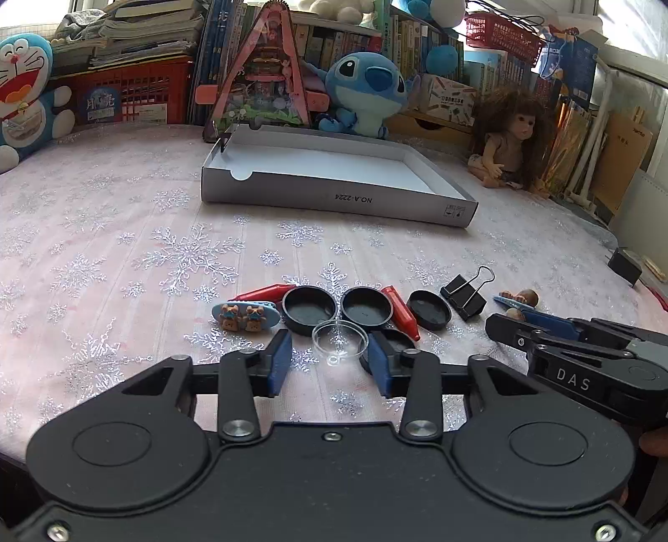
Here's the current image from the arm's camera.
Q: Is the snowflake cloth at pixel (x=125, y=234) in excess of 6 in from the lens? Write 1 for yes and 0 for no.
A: 1
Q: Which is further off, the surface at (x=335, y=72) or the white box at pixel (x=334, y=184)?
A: surface at (x=335, y=72)
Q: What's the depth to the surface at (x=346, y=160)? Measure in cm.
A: 45.3
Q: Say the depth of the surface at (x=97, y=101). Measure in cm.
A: 41.3
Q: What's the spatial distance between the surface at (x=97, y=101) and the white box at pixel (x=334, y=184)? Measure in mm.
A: 534
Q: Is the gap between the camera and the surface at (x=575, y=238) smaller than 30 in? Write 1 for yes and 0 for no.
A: 1
